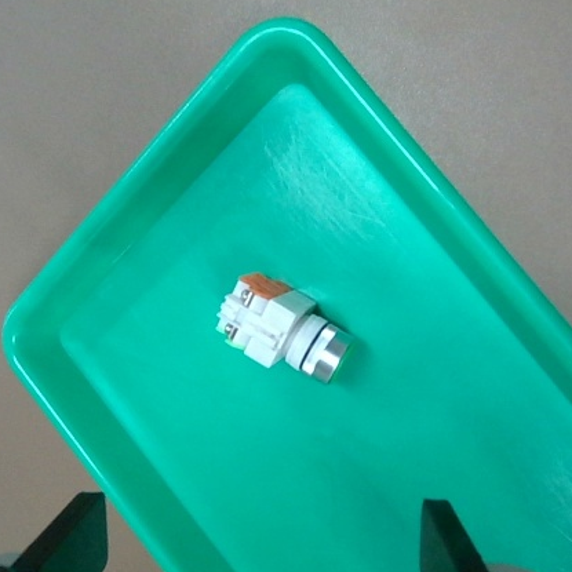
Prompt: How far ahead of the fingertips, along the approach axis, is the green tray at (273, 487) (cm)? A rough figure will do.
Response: 13 cm

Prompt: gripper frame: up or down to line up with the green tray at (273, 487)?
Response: down

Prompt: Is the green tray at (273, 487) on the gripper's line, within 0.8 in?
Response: nope

